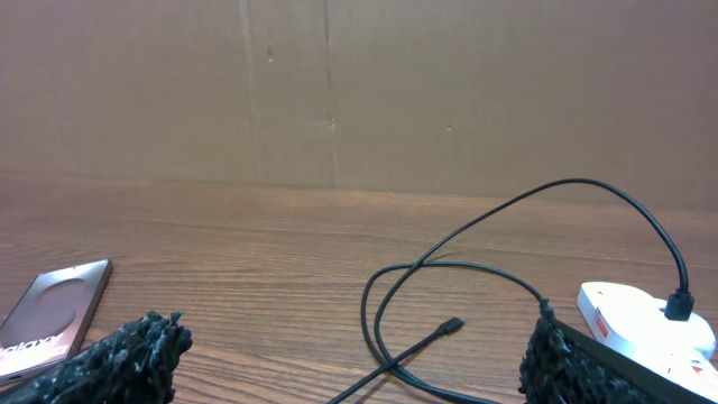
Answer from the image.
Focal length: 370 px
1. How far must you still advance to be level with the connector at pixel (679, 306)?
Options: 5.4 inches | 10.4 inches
5.4 inches
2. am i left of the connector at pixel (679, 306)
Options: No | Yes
Yes
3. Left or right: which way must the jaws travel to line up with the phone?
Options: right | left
left
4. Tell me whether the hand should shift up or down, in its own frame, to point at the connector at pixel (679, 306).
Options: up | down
down
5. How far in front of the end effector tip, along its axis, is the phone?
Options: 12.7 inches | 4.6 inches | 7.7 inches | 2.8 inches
7.7 inches
